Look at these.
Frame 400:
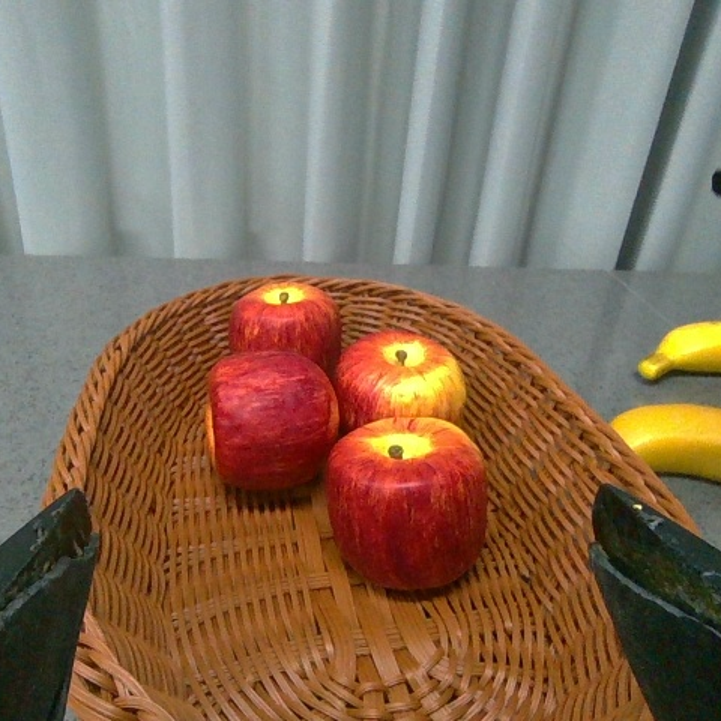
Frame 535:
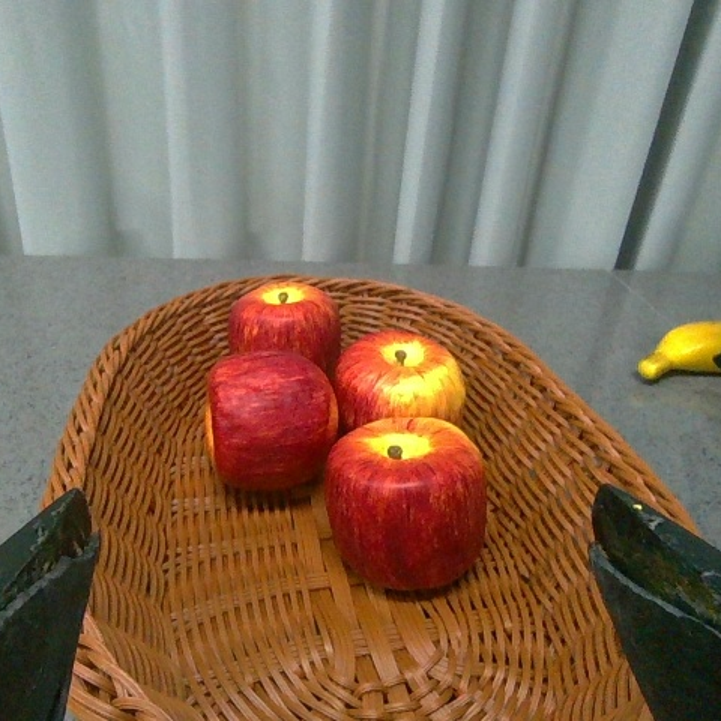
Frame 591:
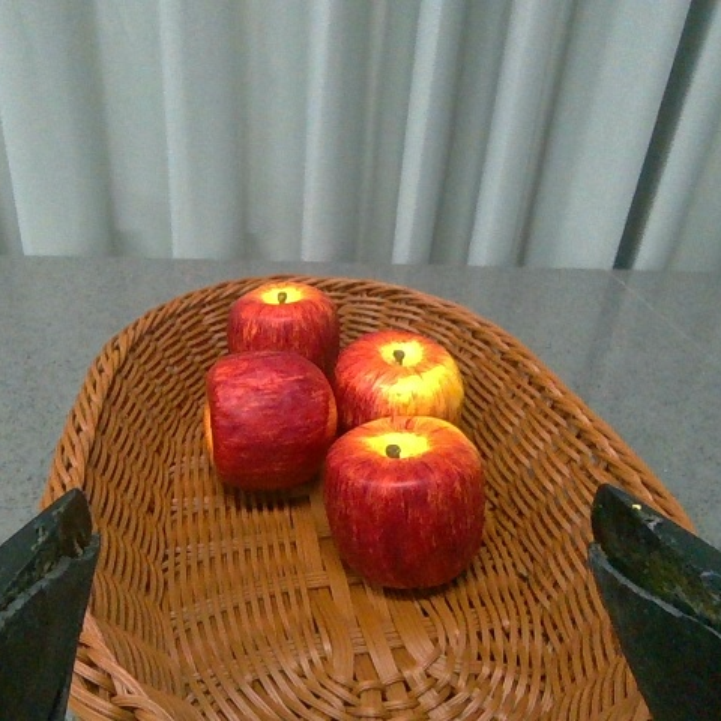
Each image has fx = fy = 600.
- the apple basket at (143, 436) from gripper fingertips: 9.0 inches.
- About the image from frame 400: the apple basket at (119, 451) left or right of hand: Left.
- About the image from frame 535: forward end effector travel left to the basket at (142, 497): 5.4 inches.
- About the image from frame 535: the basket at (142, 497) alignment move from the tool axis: Left 2.8 inches, down 4.9 inches.
